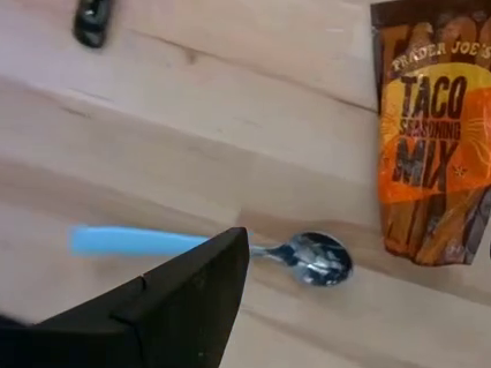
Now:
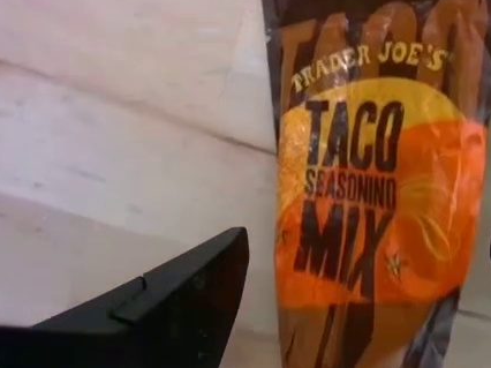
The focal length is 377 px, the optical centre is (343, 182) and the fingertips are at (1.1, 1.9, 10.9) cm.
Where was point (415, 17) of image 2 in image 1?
[475, 27]
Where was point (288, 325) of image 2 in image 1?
[389, 213]
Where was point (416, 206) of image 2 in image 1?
[473, 136]
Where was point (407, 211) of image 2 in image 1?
[467, 140]
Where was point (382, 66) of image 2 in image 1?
[453, 55]
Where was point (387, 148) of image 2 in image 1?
[456, 104]
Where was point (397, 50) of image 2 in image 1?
[463, 46]
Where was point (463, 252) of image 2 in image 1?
out of view
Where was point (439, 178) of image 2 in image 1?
[487, 119]
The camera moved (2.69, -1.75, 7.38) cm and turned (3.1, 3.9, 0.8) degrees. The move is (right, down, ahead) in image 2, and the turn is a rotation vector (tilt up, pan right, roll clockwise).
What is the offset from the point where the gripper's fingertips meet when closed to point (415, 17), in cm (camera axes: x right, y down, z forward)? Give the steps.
Match in image 1: (475, 27)
Lens distortion: small
Without the rotation = (475, 27) rotated by (-3.1, -3.9, -0.8) degrees = (443, 52)
Disparity in y = 52 - 17 = 35 px
Pixels from centre = 52 - 182 = -130 px
Depth = (focal length * move down - pixels from centre * move ahead) / disparity = (377 * (-1.75) - (-130) * 7.38) / 35 = (-659.75 - (-959.4)) / 35 = 299.65 / 35 = 8.6 cm
Right of the camera = (x - centre x) * depth / focal length = (415 - 343) * 8.6 / 377 = 1.6 cm
Down from the camera = (y - centre y) * depth / focal length = (17 - 182) * 8.6 / 377 = -3.8 cm
From the fingertips = (right, down, depth) - fingertips = (1.6, -3.8, 8.6) - (1.1, 1.9, 10.9) = (0.5, -5.7, -2.3) cm
Would closing now pinch that exact spot? no
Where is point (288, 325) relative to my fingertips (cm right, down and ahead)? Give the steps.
Match in image 1: (389, 213)
Lens distortion: small
Without the rotation = (389, 213) rotated by (-3.1, -3.9, -0.8) degrees = (364, 233)
Disparity in y = 233 - 325 = -92 px
Pixels from centre = 233 - 182 = 51 px
Depth = (focal length * move down - pixels from centre * move ahead) / disparity = (377 * (-1.75) - 51 * 7.38) / (-92) = (-659.75 - 376.38) / (-92) = -1036.13 / (-92) = 11.3 cm
Right of the camera = (x - centre x) * depth / focal length = (288 - 343) * 11.3 / 377 = -1.6 cm
Down from the camera = (y - centre y) * depth / focal length = (325 - 182) * 11.3 / 377 = 4.3 cm
From the fingertips = (right, down, depth) - fingertips = (-1.6, 4.3, 11.3) - (1.1, 1.9, 10.9) = (-2.7, 2.4, 0.4) cm
Would closing now pinch that exact spot? no
